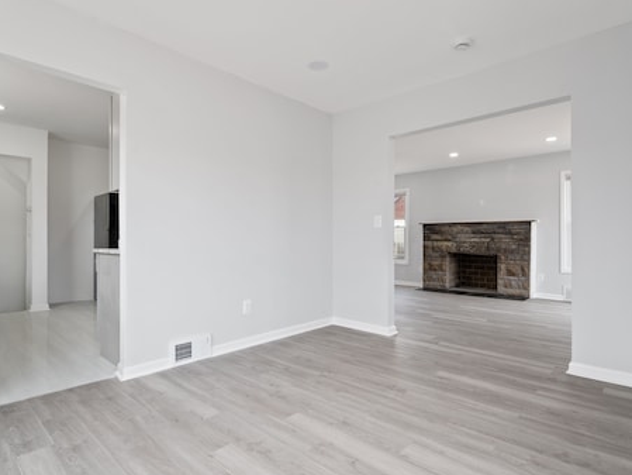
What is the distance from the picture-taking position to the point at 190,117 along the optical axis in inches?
120

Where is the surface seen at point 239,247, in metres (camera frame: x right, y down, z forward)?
(-0.72, 0.09, 3.47)

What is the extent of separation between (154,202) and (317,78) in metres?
1.90

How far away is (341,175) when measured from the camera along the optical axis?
440 centimetres

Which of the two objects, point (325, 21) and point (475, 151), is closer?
point (325, 21)

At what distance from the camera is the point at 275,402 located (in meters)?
2.29

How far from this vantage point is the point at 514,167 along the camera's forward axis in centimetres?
697

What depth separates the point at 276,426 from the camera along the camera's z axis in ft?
6.54

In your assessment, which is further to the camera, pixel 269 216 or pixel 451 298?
pixel 451 298

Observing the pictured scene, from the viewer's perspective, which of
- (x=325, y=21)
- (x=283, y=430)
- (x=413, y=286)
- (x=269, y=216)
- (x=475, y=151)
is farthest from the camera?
(x=413, y=286)

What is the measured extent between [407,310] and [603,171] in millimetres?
3132

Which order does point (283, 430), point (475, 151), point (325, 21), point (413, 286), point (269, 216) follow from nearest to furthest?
point (283, 430) → point (325, 21) → point (269, 216) → point (475, 151) → point (413, 286)

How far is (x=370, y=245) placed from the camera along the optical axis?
410 centimetres

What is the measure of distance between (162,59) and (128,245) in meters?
1.48

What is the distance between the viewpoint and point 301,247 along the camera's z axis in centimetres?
411

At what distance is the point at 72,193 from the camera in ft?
19.4

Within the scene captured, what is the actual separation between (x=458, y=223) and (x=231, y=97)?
17.8 feet

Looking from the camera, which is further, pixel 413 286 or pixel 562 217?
pixel 413 286

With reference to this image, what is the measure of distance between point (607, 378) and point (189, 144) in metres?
3.60

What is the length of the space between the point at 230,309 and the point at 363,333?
1.51 meters

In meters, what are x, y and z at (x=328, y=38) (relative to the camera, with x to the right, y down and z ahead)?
(0.09, -1.51, 2.84)

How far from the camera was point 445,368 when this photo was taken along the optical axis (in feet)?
9.69

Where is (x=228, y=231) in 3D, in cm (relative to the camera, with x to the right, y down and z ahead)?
(-80, -5, 337)
